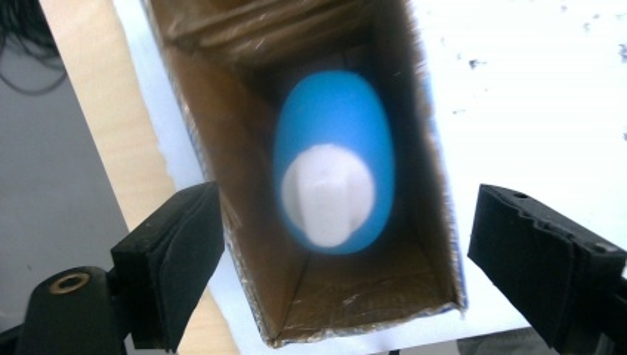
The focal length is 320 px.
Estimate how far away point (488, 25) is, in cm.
26.8
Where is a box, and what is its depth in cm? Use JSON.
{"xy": [243, 48], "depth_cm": 19.0}
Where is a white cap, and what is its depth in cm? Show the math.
Location: (327, 185)
Edges: (295, 160), (360, 225)
Span in pixels = sqrt((360 - 295)^2 + (225 - 160)^2) = 92 px
True span: about 3.2 cm
Depth = focal length * true span / span in pixels = 320 * 3.2 / 92 = 11.1 cm
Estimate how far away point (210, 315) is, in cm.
36.5
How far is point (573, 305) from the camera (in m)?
0.064
